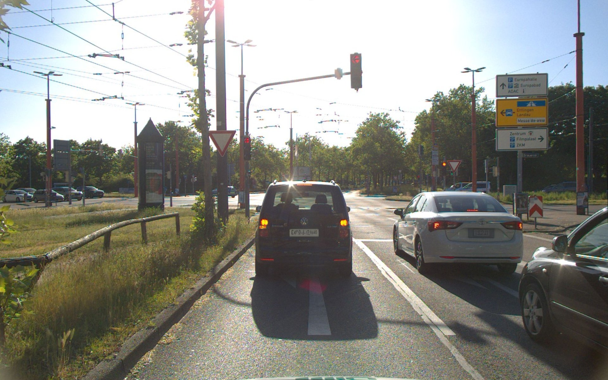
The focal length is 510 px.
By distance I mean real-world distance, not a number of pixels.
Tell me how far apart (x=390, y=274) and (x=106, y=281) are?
4858 mm

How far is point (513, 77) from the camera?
75.0ft

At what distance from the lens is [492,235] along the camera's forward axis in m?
8.69

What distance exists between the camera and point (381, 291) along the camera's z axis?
7.68m

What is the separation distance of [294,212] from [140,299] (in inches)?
176

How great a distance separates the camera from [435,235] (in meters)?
8.87

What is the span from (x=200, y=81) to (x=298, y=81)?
5897mm

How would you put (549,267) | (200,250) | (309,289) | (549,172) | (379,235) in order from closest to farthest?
(549,267)
(309,289)
(200,250)
(379,235)
(549,172)

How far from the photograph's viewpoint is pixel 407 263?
1050cm

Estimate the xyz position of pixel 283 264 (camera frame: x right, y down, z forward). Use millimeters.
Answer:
(-438, 1285, 8852)

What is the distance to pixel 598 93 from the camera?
64.5m

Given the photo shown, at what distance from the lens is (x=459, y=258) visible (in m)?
8.63

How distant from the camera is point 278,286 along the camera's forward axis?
807 cm

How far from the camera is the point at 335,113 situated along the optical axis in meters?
37.2

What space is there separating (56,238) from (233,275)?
308 inches

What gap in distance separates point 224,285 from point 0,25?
4942 millimetres

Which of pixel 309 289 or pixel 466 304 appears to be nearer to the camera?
pixel 466 304

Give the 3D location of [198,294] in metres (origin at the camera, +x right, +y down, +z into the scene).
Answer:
(-1.48, 1.37, 6.84)

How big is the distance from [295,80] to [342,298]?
39.7 feet

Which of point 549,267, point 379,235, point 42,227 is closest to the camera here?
point 549,267

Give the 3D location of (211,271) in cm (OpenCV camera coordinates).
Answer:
(-163, 135, 855)

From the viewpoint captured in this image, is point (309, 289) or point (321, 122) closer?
point (309, 289)

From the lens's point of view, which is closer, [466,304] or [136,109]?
[466,304]
